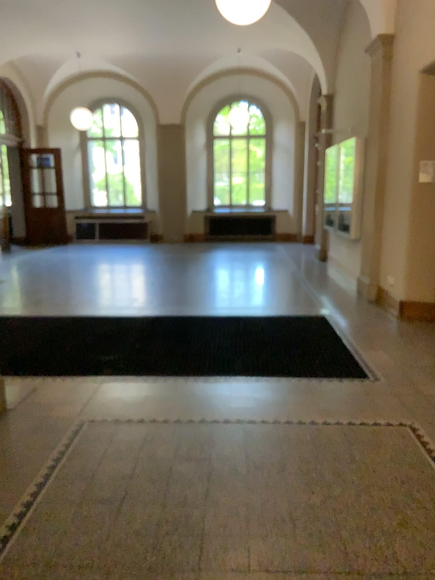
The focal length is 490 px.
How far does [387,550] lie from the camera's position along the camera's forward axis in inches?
79.6

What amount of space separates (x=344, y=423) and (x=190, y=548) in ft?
4.64

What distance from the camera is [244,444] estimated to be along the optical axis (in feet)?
9.41

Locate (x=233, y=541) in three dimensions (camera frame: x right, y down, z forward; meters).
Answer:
(0.07, 1.09, 2.09)

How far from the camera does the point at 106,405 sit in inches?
134

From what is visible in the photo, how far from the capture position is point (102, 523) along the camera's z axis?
220 centimetres

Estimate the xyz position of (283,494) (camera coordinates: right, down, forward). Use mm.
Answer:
(325, 1027, 2404)

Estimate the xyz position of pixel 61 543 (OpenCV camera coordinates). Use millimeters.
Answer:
(-656, 1097, 2076)

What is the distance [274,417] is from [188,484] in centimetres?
90

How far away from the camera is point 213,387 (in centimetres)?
368

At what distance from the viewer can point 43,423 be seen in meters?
3.14

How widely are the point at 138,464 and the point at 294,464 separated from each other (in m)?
0.85

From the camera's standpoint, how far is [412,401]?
3.42 meters

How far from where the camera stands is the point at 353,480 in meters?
2.50

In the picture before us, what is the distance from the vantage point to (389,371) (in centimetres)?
396
